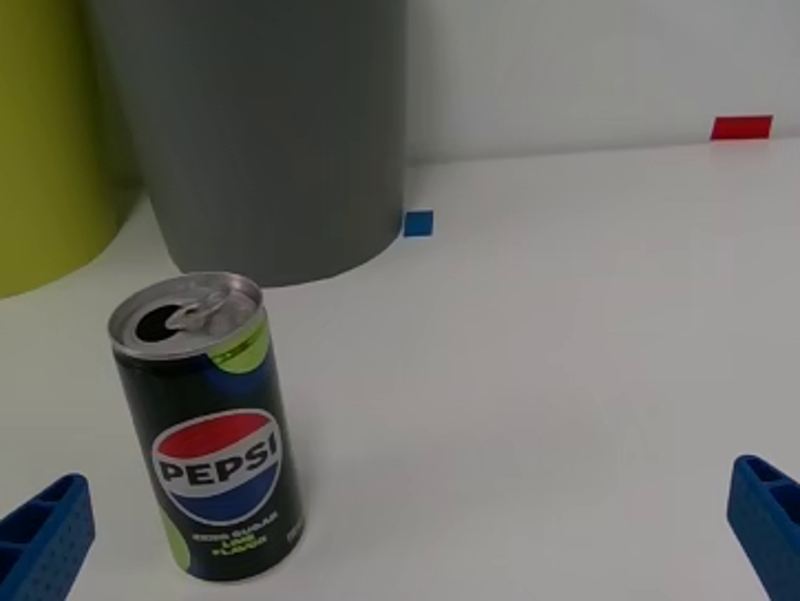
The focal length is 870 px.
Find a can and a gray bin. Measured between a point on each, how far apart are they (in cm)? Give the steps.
Can: at (200, 378), depth ~ 27.5 cm
Gray bin: at (255, 54), depth ~ 44.2 cm
Gap across the image ~ 14.0 cm
Depth gap = 44.2 - 27.5 = 16.7 cm
Distance = sqrt(gap across the image**2 + depth gap**2) = sqrt(14.0**2 + 16.7**2) = 21.8 cm
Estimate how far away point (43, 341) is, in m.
0.48
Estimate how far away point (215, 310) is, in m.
0.29
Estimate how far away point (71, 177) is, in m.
0.54
